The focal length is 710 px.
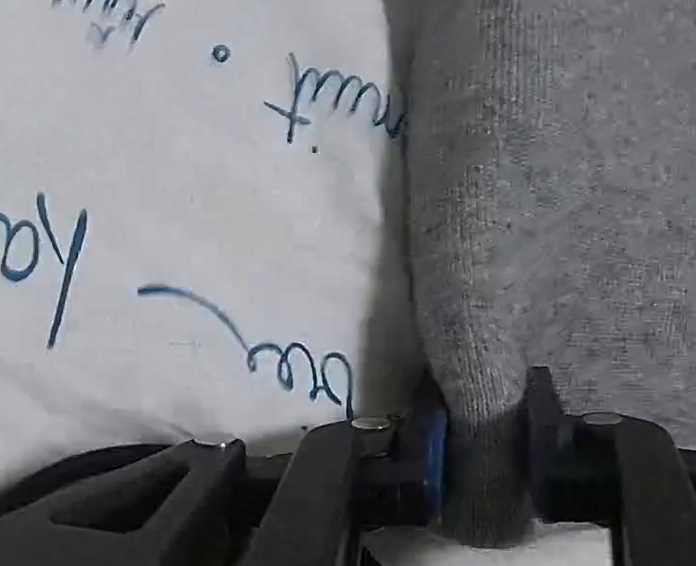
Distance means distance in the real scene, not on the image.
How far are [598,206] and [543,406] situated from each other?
2.66 inches

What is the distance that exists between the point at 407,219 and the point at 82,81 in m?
0.084

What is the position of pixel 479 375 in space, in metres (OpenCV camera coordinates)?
(0.025, 0.018, 0.135)

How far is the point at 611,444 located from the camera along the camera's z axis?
96 mm

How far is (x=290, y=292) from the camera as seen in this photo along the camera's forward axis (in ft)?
0.507

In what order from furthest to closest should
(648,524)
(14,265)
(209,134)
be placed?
(209,134) > (14,265) > (648,524)

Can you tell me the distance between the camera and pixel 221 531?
0.087 metres

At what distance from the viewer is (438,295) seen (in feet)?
0.473

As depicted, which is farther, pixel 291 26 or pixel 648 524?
pixel 291 26

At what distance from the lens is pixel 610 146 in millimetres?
173

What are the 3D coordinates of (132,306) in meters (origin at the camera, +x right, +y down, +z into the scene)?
(-0.044, 0.005, 0.140)

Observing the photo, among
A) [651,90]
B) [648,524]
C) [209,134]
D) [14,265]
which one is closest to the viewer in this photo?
[648,524]

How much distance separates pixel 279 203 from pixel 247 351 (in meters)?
0.035

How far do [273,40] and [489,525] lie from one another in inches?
4.93

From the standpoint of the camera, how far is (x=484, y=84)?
164mm

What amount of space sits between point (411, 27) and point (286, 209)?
0.239 feet

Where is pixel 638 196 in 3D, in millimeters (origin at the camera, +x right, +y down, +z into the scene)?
(75, -22, 173)

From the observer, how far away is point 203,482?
0.087 metres

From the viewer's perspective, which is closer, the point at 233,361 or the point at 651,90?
the point at 233,361

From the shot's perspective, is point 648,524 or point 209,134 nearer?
point 648,524

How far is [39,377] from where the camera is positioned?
12.6 centimetres

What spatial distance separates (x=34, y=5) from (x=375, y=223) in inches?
3.85

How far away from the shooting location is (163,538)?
0.243 ft
